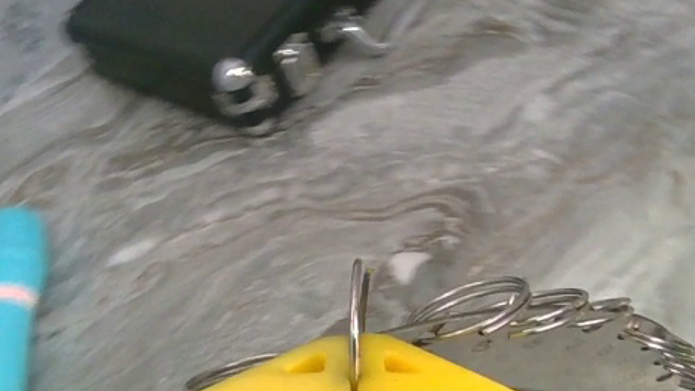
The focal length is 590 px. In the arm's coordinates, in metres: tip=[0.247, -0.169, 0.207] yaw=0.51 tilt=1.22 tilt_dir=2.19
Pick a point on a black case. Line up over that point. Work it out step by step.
Black case: at (222, 23)
Spot straight below the gripper: below the image
Error right in the image: about -0.122 m
Error up in the image: about 0.300 m
Image right, in the arm's axes = (cos(yaw), sin(yaw)) = (cos(0.51), sin(0.51)) = (0.873, 0.488)
Image up, in the arm's axes = (-sin(yaw), cos(yaw)) = (-0.488, 0.873)
Move = error right * image right + error up * image up = -0.122 * (0.873, 0.488) + 0.300 * (-0.488, 0.873) = (-0.253, 0.202) m
New position = tip + move = (0.247, -0.169) + (-0.253, 0.202) = (-0.006, 0.033) m
Distance to move = sqrt((-0.253)^2 + 0.202^2) = 0.324 m
Lined up already (within 0.02 m)? 0.324 >= 0.02, so no
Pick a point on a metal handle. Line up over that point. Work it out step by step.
Metal handle: at (350, 27)
Spot straight below the gripper: below the image
Error right in the image: about -0.043 m
Error up in the image: about 0.317 m
Image right, in the arm's axes = (cos(yaw), sin(yaw)) = (cos(0.51), sin(0.51)) = (0.873, 0.488)
Image up, in the arm's axes = (-sin(yaw), cos(yaw)) = (-0.488, 0.873)
Move = error right * image right + error up * image up = -0.043 * (0.873, 0.488) + 0.317 * (-0.488, 0.873) = (-0.192, 0.256) m
New position = tip + move = (0.247, -0.169) + (-0.192, 0.256) = (0.055, 0.087) m
Distance to move = sqrt((-0.192)^2 + 0.256^2) = 0.320 m
Lined up already (within 0.02 m)? 0.320 >= 0.02, so no
